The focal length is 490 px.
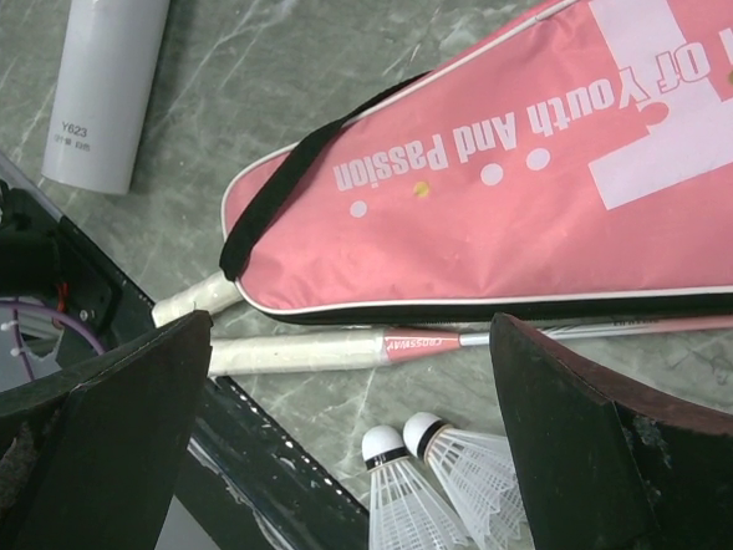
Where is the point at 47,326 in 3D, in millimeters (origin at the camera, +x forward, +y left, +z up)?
(490, 321, -52)

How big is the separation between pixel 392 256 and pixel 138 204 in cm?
26.9

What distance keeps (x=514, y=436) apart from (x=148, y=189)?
387 mm

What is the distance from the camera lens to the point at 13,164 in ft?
1.719

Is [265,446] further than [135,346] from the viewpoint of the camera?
Yes

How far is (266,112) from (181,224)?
0.120 meters

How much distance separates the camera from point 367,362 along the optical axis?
0.300 metres

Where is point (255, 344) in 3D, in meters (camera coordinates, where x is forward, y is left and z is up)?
(0.340, 0.077, -0.048)

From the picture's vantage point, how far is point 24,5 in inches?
19.83

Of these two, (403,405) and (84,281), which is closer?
(403,405)

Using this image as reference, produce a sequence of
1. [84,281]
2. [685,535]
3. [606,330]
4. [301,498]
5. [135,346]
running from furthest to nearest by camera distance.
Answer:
[84,281]
[301,498]
[606,330]
[135,346]
[685,535]

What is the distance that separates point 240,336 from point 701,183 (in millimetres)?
303

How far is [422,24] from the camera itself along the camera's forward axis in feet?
0.974

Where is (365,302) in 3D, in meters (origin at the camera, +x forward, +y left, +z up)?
(0.276, 0.001, -0.016)

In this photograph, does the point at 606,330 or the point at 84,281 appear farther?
the point at 84,281

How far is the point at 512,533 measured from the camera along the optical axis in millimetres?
261

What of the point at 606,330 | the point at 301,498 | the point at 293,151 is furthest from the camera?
the point at 301,498

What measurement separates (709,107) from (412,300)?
159mm

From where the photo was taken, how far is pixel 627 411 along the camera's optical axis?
0.075 metres

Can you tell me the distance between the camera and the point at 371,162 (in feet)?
0.907

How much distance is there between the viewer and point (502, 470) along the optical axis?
9.37 inches

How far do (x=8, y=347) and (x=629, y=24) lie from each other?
0.622 metres

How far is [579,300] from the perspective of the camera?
9.05 inches
